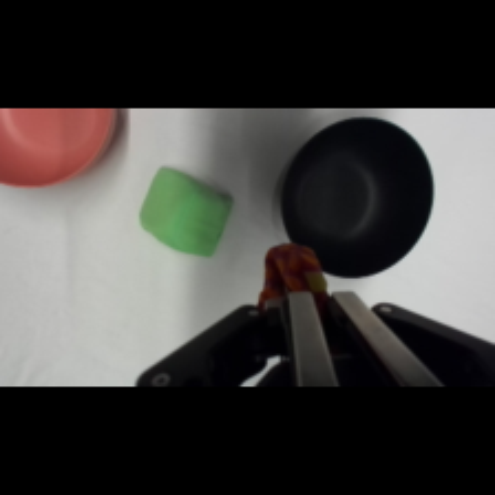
Gust hitting the black bowl at (356, 193) on its outward-facing side: would it move right or left in the photo?
left

With x increasing rightward, is the step dx from the image centre to the black bowl at (356, 193) positive?
yes

